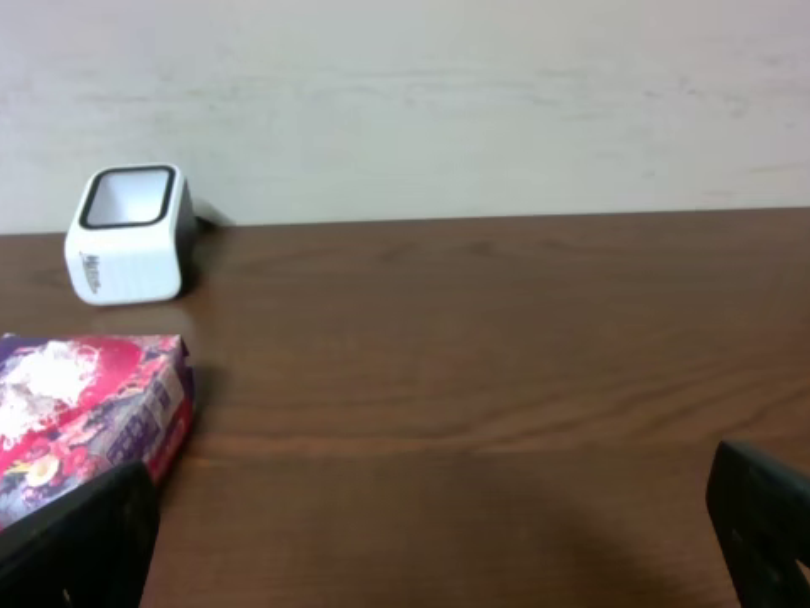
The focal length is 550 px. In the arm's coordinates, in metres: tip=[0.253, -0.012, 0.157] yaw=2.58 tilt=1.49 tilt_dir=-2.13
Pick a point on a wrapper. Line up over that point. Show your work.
Wrapper: pixel (59, 407)
Spot straight below the gripper: below the image
Error right in the image ~ -0.183 m
Error up in the image ~ 0.147 m
Image right, in the arm's axes = (cos(yaw), sin(yaw)) = (cos(2.58), sin(2.58)) = (-0.846, 0.533)
Image up, in the arm's axes = (-sin(yaw), cos(yaw)) = (-0.533, -0.846)
Move = error right * image right + error up * image up = -0.183 * (-0.846, 0.533) + 0.147 * (-0.533, -0.846) = (0.076, -0.222) m
Target = tip + move = (0.253, -0.012) + (0.076, -0.222) = (0.329, -0.234) m
Length of the move = sqrt(0.076**2 + (-0.222)**2) = 0.235 m
Lined up before the move (within 0.02 m)? 0.235 >= 0.02, so no
